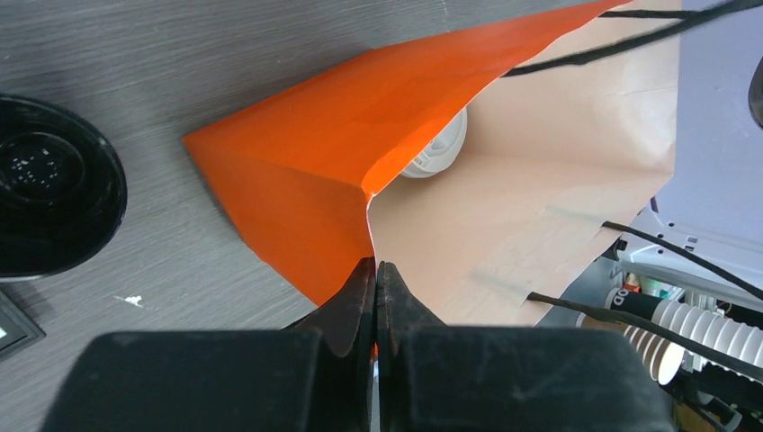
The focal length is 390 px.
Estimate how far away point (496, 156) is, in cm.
39.4
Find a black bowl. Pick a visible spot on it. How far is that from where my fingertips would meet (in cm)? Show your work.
Where the fingertips would meet: pixel (374, 265), depth ≈ 14.9 cm
Black bowl: pixel (62, 173), depth ≈ 26.1 cm
Ahead = object depth − fingertip depth = 26.1 − 14.9 = 11.2 cm
Right of the fingertips ≈ -21.4 cm
Down from the fingertips ≈ -4.9 cm
Straight-line distance = √(ahead² + right² + down²) = √(11.2² + (-21.4)² + (-4.9)²) = 24.6 cm
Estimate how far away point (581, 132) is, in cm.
32.5
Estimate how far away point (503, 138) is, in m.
0.379
